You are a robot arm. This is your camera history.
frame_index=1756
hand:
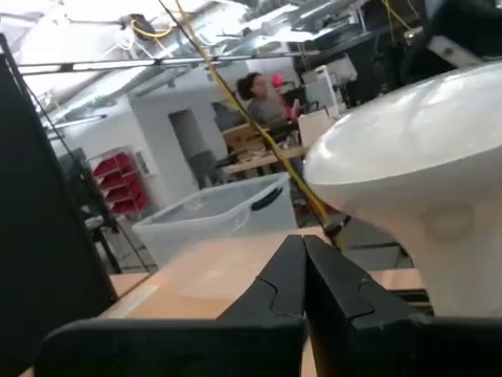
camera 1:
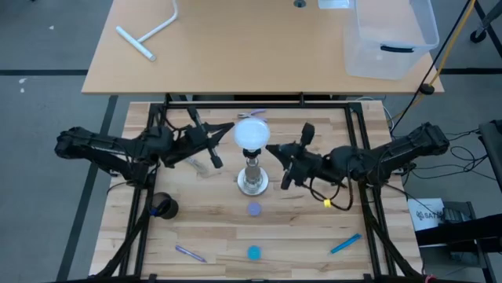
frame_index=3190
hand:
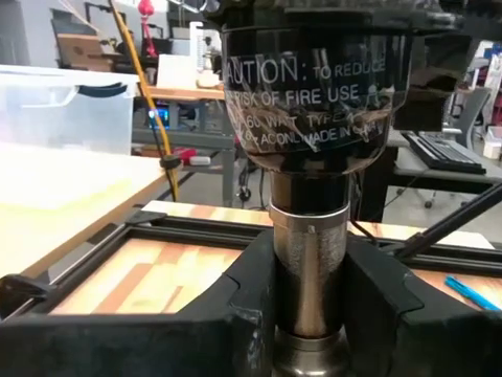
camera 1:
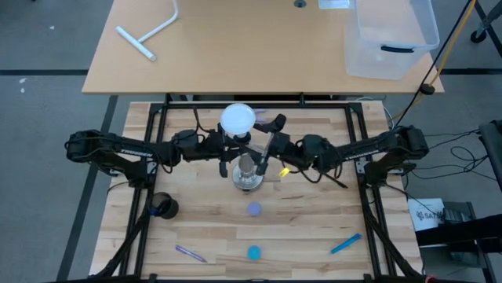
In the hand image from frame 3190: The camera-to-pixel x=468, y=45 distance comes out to 0.152 m.
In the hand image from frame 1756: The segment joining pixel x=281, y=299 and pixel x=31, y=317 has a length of 1.142 m.
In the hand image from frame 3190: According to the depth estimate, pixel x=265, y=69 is 0.069 m from the camera.
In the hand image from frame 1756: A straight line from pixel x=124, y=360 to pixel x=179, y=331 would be 0.007 m long.
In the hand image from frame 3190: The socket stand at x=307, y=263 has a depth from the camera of 0.082 m.
